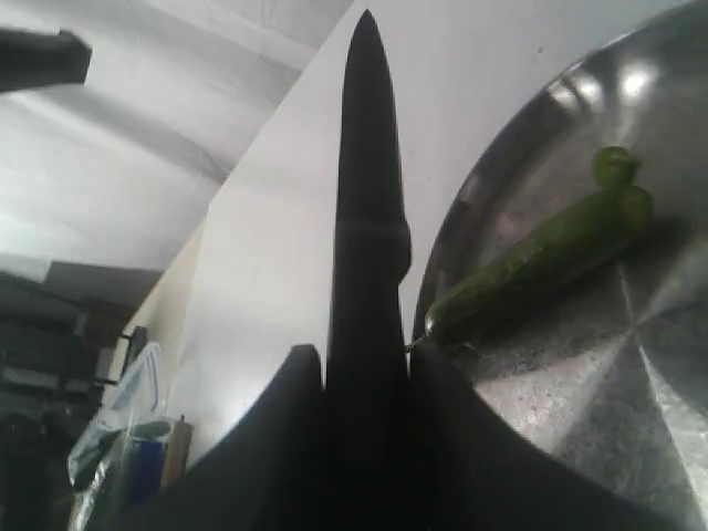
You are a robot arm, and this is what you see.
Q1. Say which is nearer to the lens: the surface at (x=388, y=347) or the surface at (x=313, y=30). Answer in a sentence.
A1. Of the surface at (x=313, y=30) and the surface at (x=388, y=347), the one nearer the lens is the surface at (x=388, y=347).

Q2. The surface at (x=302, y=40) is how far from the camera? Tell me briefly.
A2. The depth of the surface at (x=302, y=40) is 33.5 in.

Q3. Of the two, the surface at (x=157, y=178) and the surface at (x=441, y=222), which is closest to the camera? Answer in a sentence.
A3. Between the surface at (x=441, y=222) and the surface at (x=157, y=178), the nearer to the camera turns out to be the surface at (x=441, y=222).

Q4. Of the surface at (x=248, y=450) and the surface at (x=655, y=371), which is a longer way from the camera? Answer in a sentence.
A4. Of the surface at (x=248, y=450) and the surface at (x=655, y=371), the more remote from the camera is the surface at (x=655, y=371).

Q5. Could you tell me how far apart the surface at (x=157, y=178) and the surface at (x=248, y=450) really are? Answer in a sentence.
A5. The straight-line distance between the surface at (x=157, y=178) and the surface at (x=248, y=450) is 53.0 in.

